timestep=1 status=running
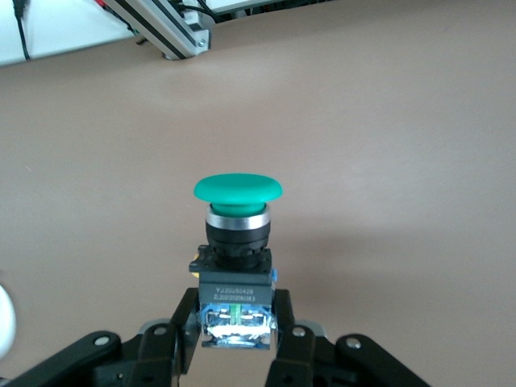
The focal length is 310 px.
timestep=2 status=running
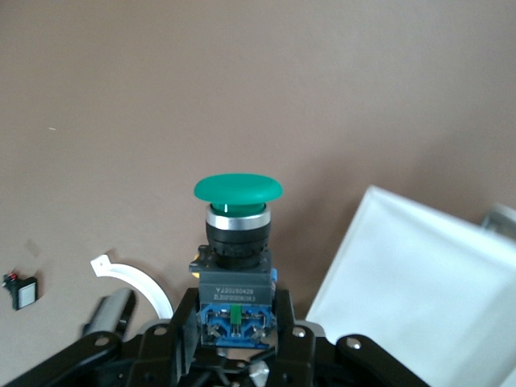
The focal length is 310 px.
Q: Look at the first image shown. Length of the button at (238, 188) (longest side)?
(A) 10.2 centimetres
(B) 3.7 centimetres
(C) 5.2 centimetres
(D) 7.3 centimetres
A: B
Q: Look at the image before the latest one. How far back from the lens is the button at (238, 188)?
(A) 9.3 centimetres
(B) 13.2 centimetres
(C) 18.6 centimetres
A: B
